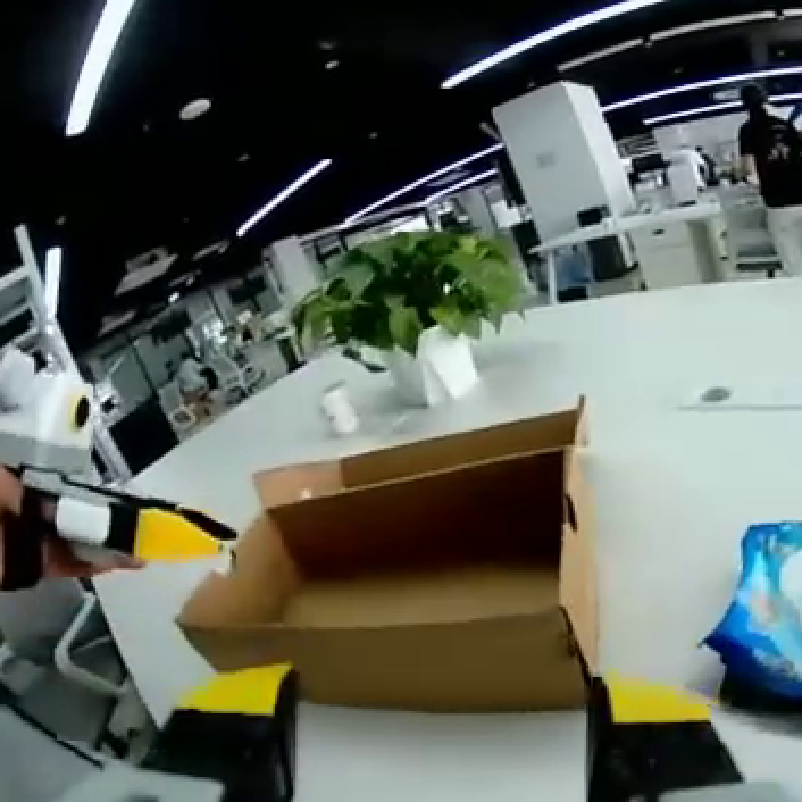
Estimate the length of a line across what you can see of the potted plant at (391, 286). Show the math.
Real size ~ 23.8 cm
Endpoints: (343, 258), (477, 336)
Apparent size = sqrt((477 - 343)**2 + (336 - 258)**2) = 155 px
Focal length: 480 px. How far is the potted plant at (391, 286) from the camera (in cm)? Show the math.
Distance = focal length * real size / apparent size = 480 * 23.8 / 155 = 73.7 cm
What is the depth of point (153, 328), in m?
4.887
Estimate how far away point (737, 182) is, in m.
2.252
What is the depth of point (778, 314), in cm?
62.2
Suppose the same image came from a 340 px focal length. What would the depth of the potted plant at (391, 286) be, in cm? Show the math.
Distance = focal length * real size / apparent size = 340 * 23.8 / 155 = 52.2 cm
